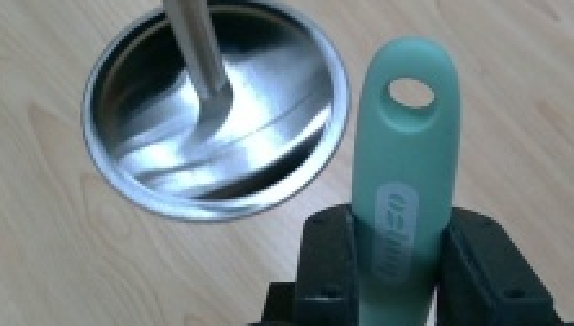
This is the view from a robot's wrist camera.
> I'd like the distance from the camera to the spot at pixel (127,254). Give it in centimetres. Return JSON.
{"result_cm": 28.7}
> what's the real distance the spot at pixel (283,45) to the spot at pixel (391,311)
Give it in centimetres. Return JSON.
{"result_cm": 24.1}
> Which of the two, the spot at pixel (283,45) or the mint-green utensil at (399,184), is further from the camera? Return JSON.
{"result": "spot at pixel (283,45)"}
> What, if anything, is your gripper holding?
It is holding a mint-green handle with a hole near its end.
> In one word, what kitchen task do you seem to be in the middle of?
Scooping
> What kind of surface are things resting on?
A light wood-grain surface
